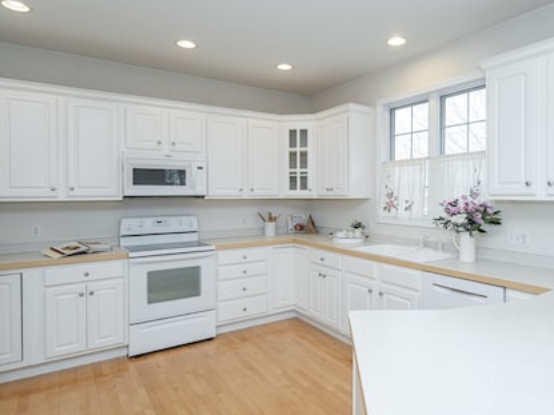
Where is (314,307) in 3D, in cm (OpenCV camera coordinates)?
(40, 103, 384)

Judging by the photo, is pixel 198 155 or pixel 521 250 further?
pixel 198 155

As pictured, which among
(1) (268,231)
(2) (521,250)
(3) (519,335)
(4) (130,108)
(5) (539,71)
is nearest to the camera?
(3) (519,335)

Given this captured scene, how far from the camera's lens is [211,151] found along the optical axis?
4021 mm

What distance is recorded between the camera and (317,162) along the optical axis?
4.32 m

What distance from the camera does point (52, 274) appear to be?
3.13 metres

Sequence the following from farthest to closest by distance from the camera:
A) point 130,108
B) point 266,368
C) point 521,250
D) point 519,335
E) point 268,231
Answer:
1. point 268,231
2. point 130,108
3. point 266,368
4. point 521,250
5. point 519,335

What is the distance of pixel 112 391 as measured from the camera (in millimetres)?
2846

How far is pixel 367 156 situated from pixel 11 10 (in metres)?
3.17

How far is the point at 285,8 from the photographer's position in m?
2.60

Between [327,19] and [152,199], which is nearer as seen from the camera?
[327,19]

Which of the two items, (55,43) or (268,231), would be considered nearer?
(55,43)

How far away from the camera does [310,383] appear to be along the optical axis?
2781mm

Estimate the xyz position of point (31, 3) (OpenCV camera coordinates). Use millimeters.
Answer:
(-1640, -1387, 2720)

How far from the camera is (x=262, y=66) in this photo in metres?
3.83

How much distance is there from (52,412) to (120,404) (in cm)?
40

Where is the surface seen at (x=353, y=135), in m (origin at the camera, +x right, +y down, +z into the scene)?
(0.82, -0.76, 3.85)

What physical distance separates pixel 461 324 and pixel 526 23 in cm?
239

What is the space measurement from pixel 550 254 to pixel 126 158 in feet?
11.5

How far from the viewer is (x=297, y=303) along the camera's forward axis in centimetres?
415

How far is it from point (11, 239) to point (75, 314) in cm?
92

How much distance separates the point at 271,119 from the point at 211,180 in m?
1.02

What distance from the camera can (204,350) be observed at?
11.5 feet
